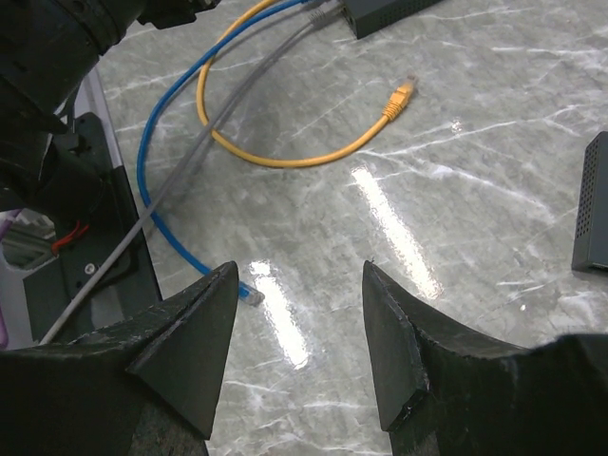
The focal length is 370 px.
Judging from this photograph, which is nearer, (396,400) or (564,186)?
(396,400)

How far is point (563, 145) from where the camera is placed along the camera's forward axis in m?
0.293

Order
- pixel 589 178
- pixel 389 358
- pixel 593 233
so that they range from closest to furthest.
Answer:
pixel 389 358, pixel 593 233, pixel 589 178

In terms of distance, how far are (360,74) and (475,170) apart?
14.3 cm

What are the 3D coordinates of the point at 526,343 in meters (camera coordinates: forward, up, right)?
(0.255, -0.081, 0.148)

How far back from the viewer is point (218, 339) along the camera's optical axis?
4.71 inches

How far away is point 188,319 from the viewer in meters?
0.092

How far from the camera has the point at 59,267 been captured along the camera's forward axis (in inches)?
13.85

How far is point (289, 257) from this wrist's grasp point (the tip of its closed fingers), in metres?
0.165

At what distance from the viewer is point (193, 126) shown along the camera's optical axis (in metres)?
0.382

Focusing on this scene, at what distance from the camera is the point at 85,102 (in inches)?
16.82

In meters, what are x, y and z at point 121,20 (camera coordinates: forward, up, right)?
(0.221, 0.123, -0.114)

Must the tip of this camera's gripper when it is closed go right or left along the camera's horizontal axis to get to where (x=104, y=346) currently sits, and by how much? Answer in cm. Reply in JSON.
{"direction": "left", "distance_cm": 3.3}

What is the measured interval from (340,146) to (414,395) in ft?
0.935

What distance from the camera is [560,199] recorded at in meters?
0.281

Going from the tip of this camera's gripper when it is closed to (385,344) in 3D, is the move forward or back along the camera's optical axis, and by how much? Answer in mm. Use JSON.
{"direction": "back", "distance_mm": 50}

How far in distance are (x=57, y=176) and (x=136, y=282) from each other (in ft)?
0.364

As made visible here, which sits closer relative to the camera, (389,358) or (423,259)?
(389,358)

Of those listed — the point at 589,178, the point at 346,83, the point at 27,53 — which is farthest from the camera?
the point at 346,83

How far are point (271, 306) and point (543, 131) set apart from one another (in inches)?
10.33

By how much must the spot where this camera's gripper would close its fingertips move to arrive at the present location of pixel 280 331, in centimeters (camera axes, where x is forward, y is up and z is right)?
(14.6, -6.4, -1.9)

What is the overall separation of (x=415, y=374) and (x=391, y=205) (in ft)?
0.811

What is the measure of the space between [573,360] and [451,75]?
35.2cm

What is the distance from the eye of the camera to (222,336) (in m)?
0.125

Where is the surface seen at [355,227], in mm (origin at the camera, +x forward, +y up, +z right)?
(309, -1, 37)

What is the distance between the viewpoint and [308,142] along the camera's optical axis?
346 mm
